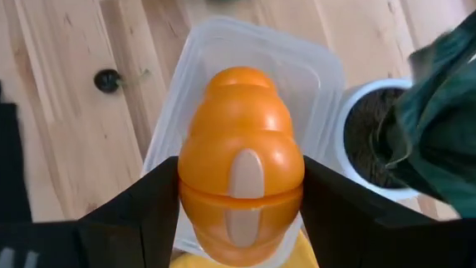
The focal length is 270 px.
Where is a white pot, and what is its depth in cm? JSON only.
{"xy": [338, 162], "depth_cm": 21.3}
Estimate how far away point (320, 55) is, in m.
0.28
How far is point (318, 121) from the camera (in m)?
0.28
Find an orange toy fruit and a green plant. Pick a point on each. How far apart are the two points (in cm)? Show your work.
Orange toy fruit: pixel (240, 157), depth ≈ 7.9 cm
Green plant: pixel (423, 139), depth ≈ 14.3 cm
Offset across the image ≈ 10.4 cm
Depth offset = 14.3 − 7.9 = 6.4 cm
Straight-line distance = √(offset across the image² + depth offset²) = √(10.4² + 6.4²) = 12.2 cm
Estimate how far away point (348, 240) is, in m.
0.07
